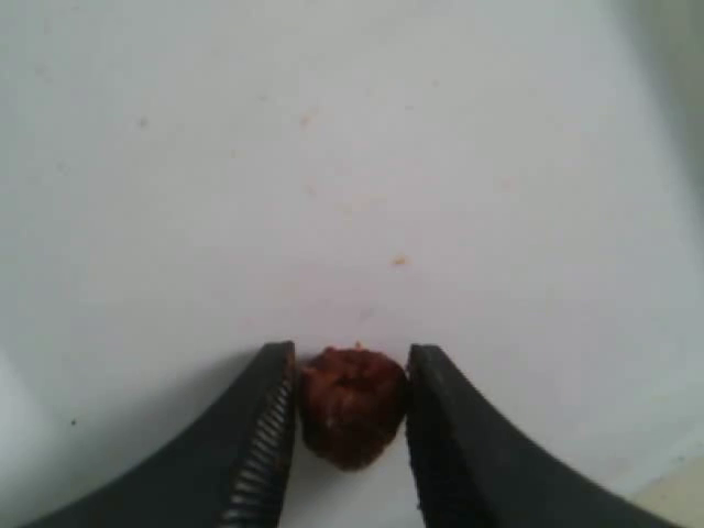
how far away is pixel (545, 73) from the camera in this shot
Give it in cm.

around 12.1 centimeters

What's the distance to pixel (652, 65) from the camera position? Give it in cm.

around 12.3 centimeters

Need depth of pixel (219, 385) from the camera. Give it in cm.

around 12.2 centimeters

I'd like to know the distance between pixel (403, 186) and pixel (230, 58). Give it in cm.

around 4.5 centimeters

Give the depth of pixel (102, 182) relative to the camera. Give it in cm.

around 11.3 centimeters

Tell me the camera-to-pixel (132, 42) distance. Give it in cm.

around 11.0 centimeters

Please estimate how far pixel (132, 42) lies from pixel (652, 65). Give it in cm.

around 11.3 centimeters

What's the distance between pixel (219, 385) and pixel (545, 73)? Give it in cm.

around 10.0 centimeters

